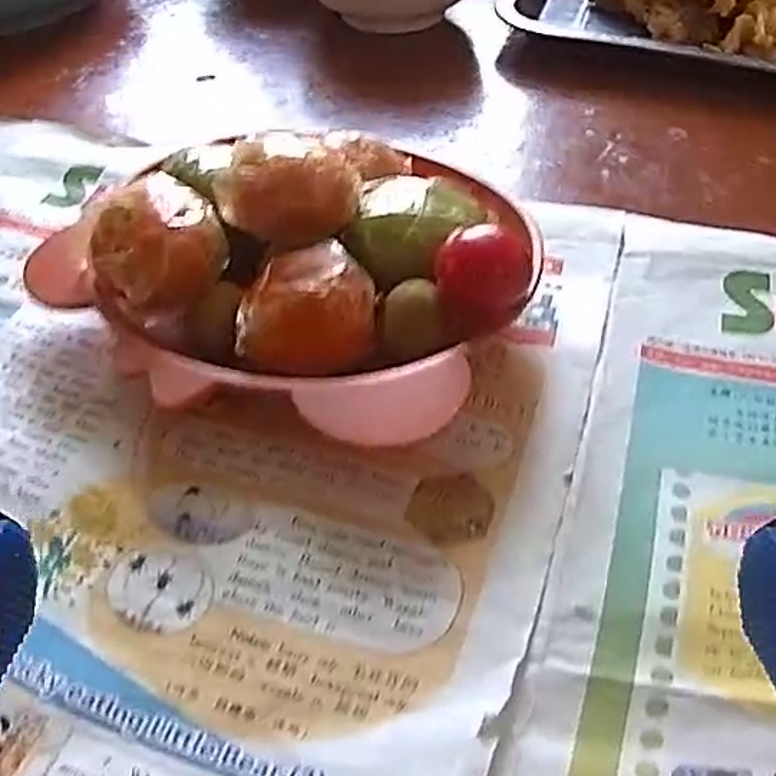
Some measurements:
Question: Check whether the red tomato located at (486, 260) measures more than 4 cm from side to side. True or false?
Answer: false

